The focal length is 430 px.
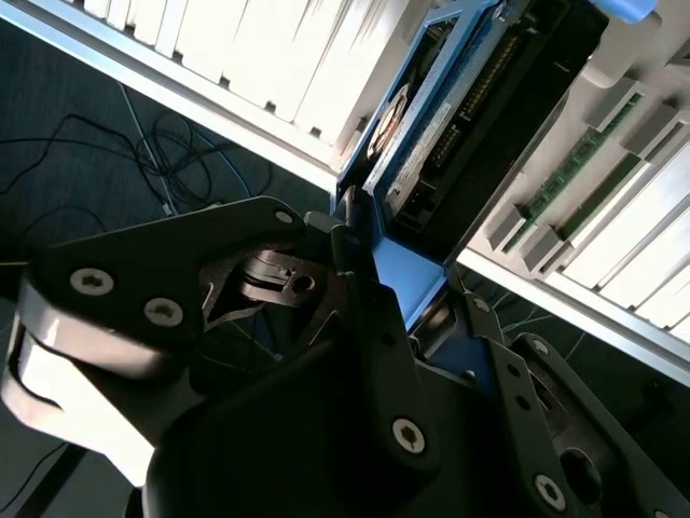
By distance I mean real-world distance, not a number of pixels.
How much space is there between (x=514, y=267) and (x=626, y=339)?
0.442 ft

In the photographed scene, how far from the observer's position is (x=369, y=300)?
0.092 meters

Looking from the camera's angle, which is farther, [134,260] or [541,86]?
[541,86]

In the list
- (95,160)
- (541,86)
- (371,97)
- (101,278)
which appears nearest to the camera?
(101,278)

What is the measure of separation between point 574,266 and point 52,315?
0.388 meters

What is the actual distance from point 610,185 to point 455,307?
26.3 centimetres

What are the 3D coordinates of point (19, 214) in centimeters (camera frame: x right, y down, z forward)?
(-106.5, -14.2, 139.0)

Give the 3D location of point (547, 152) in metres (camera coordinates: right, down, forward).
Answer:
(0.151, -0.077, 0.315)

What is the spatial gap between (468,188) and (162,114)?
4.130 feet

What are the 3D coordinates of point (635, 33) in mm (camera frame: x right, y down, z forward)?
(110, -84, 159)

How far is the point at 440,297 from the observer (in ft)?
0.436

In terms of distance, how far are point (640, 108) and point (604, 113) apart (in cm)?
2.8

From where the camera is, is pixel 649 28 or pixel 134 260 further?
pixel 649 28

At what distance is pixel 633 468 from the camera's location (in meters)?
0.088

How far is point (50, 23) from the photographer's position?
32.3cm

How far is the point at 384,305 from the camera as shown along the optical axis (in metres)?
0.093

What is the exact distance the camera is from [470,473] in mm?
72

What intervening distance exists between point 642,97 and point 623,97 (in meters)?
0.012

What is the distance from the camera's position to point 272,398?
6.9 centimetres

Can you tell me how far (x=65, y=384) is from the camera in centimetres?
6.9

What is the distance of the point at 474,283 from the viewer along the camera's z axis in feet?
4.352

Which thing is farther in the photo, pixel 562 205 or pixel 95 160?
pixel 95 160

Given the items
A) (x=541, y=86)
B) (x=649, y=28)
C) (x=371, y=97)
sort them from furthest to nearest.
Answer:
(x=371, y=97) → (x=649, y=28) → (x=541, y=86)
